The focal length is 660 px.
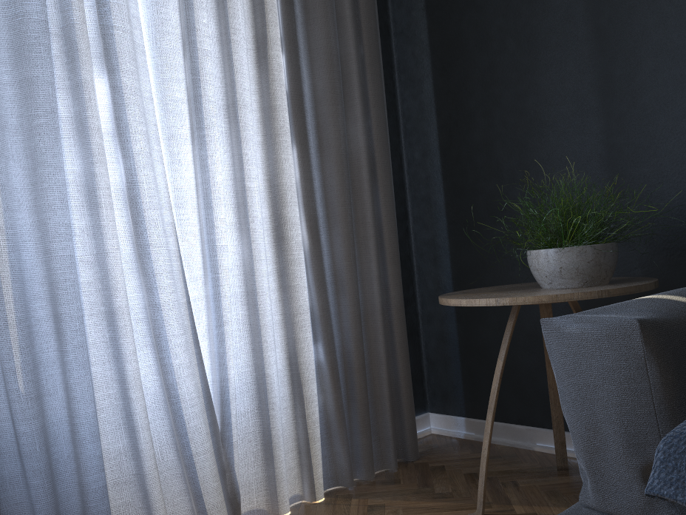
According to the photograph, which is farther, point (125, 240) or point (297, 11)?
point (297, 11)

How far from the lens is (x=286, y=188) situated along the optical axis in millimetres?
2038

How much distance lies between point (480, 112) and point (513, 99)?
0.14 metres

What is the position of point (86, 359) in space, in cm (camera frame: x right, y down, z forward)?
(-61, 24, 157)

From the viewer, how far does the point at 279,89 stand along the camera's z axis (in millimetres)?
2045

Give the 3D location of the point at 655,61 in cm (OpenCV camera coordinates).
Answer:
(93, -58, 194)

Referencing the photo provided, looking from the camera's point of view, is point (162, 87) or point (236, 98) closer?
point (162, 87)

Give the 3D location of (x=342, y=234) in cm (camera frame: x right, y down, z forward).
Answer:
(0, -8, 218)

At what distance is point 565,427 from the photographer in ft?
7.37

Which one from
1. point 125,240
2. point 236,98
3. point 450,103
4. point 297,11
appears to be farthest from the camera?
point 450,103

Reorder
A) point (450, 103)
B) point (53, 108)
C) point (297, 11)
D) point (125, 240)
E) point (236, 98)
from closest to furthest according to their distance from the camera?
point (53, 108)
point (125, 240)
point (236, 98)
point (297, 11)
point (450, 103)

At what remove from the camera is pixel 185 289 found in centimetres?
181

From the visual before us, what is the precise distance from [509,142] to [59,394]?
166 cm

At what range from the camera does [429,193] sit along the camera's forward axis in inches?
104

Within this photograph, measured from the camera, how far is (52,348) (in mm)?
1575

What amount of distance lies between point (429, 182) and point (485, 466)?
121 centimetres

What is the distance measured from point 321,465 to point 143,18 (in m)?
1.42

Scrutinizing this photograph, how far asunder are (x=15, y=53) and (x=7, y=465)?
0.96 metres

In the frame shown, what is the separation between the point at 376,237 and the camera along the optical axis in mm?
2264

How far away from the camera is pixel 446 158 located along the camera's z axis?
101 inches

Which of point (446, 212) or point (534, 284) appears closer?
point (534, 284)

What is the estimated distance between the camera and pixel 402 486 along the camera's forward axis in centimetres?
210

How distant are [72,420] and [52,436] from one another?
61mm
